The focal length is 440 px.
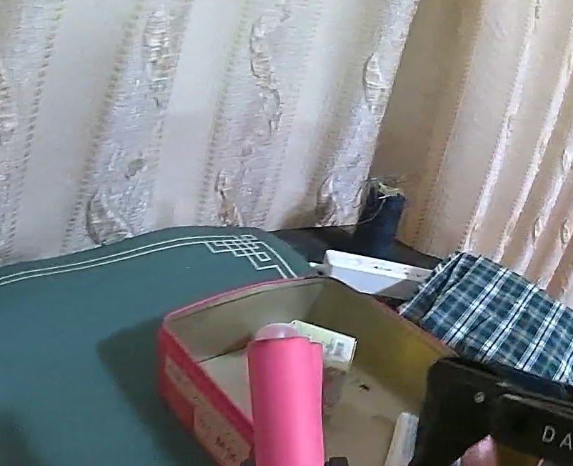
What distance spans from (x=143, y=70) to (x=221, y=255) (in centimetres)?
22.3

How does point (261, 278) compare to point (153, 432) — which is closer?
point (153, 432)

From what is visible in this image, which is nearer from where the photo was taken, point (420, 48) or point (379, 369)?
point (379, 369)

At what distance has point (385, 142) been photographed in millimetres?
678

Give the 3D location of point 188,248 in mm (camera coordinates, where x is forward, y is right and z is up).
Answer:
(493, -110, -15)

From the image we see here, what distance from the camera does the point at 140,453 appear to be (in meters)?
0.241

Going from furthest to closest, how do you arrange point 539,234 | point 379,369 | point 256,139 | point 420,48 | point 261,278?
point 539,234 > point 420,48 > point 256,139 > point 261,278 > point 379,369

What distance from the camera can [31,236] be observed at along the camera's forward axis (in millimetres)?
407

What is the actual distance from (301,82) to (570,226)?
93.1cm

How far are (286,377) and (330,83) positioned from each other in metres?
0.535

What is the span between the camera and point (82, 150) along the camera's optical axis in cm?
38.5

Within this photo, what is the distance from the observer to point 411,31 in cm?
60.6

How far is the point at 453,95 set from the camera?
23.31 inches

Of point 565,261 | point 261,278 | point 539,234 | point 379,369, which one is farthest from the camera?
point 565,261

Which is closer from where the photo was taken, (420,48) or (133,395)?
(133,395)

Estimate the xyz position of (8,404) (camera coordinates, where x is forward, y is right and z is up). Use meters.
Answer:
(0.251, -0.200, -0.107)

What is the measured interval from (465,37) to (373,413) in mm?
527

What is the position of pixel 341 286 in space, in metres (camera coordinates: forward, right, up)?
(0.386, 0.048, -0.047)

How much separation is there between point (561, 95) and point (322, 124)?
0.497 m

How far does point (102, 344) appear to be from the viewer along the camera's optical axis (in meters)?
0.331

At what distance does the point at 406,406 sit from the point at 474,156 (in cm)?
41.9

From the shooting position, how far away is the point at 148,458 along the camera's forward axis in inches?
9.38

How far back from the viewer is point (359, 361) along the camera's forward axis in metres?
0.374
